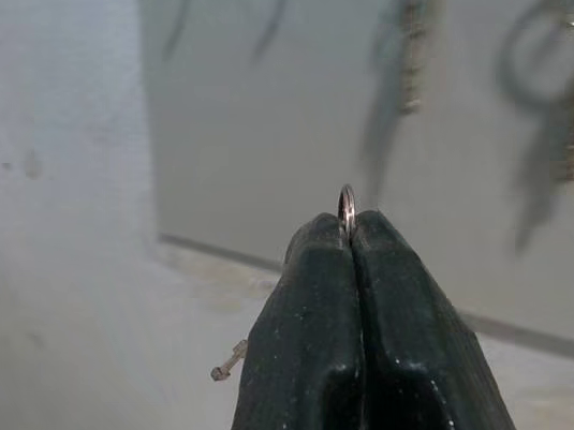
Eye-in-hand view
> If I'm looking through this camera, how far away is the surface at 173,79? Tell me briefly.
Around 263 mm.
> Tell me which of the surface at 548,52 and the surface at 396,53 sits nearer to the lens. Answer in a sentence.
It's the surface at 548,52.
> Need depth of the surface at 114,192 from the camera. Answer in a sentence.
The camera is 328 mm from the surface at 114,192.
